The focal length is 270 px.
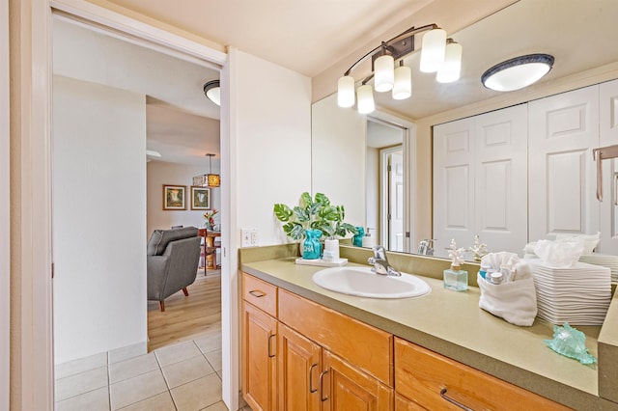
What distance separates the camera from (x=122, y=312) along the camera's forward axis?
2234 millimetres

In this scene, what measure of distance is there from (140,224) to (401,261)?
2.16 meters

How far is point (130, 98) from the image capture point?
2283 millimetres

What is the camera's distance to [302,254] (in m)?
1.73

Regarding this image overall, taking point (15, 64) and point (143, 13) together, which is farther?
point (143, 13)

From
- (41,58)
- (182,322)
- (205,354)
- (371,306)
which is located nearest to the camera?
(371,306)

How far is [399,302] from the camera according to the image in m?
0.94

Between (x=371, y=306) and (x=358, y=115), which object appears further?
(x=358, y=115)

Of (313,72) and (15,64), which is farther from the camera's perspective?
(313,72)

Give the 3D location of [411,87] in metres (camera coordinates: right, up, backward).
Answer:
(0.55, 0.63, -1.41)

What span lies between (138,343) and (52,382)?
119 cm

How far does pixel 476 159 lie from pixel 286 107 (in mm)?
1213

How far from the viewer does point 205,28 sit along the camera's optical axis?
1439 millimetres

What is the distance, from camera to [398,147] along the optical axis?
1594mm

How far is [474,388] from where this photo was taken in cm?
62

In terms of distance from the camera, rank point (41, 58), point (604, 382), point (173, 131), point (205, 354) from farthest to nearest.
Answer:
1. point (173, 131)
2. point (205, 354)
3. point (41, 58)
4. point (604, 382)

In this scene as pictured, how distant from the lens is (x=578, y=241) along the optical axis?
0.86 m

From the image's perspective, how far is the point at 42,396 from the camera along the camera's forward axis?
3.62 ft

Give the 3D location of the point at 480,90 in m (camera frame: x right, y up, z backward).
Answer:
(0.77, 0.52, -1.20)

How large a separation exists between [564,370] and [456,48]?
1229 mm

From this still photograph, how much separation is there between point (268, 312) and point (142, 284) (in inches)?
62.2

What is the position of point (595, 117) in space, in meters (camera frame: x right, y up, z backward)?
(0.98, 0.30, -0.91)

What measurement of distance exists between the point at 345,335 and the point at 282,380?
1.75 feet
